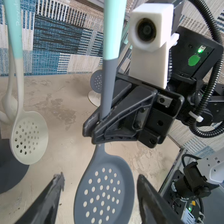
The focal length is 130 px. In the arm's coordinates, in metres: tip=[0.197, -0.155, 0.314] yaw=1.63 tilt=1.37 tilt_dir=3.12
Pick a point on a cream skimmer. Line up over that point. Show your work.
Cream skimmer: pixel (28, 135)
Where the gripper would land: (79, 203)
Error right in the picture ≈ -0.098 m
Error up in the picture ≈ 0.130 m
Picture right, in the arm's axes = (cos(yaw), sin(yaw)) = (cos(1.63), sin(1.63)) = (-0.059, 0.998)
Picture up, in the arm's axes = (-sin(yaw), cos(yaw)) = (-0.998, -0.059)
Move = error right * picture right + error up * picture up = -0.098 * (-0.059, 0.998) + 0.130 * (-0.998, -0.059) = (-0.124, -0.105) m
Target = tip + move = (0.197, -0.155) + (-0.124, -0.105) = (0.073, -0.260) m
Length of the move = sqrt((-0.124)^2 + (-0.105)^2) = 0.162 m
Lined up before moving (within 0.02 m)? 0.162 >= 0.02, so no
